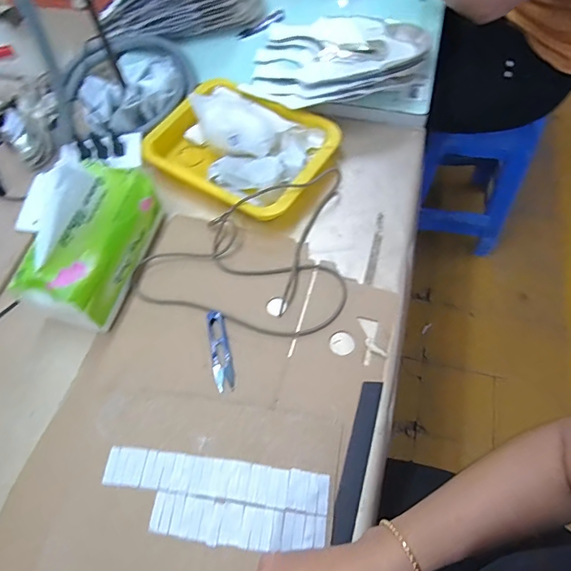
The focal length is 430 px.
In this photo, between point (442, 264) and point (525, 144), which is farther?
point (442, 264)

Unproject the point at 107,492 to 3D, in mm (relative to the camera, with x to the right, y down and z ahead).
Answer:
(-187, 217, 449)

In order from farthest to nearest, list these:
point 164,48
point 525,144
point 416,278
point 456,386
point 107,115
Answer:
point 416,278, point 456,386, point 525,144, point 164,48, point 107,115

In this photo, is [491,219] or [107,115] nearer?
[107,115]

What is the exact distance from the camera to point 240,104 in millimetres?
654

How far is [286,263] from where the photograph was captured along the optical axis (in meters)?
0.565

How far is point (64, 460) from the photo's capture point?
46.6cm

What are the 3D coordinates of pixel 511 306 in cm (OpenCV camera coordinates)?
(68.5, 6.2, 130.0)

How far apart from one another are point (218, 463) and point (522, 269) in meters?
1.218

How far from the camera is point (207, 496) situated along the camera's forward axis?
0.439m

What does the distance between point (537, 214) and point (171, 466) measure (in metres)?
1.399

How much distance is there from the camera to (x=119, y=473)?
455mm

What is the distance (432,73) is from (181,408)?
64.3 cm

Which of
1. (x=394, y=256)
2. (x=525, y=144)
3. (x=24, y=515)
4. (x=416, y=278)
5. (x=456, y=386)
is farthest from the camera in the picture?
(x=416, y=278)

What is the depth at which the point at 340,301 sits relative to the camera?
542 mm

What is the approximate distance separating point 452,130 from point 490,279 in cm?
51.3

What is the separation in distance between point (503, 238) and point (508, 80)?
1.994 feet

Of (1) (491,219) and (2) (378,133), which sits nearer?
(2) (378,133)

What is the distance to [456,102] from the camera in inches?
38.55

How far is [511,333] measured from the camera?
4.145 ft

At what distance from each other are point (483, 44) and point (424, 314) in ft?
2.346

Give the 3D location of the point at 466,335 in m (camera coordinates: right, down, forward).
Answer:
(0.534, 0.147, 1.266)

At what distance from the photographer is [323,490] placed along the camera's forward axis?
435mm
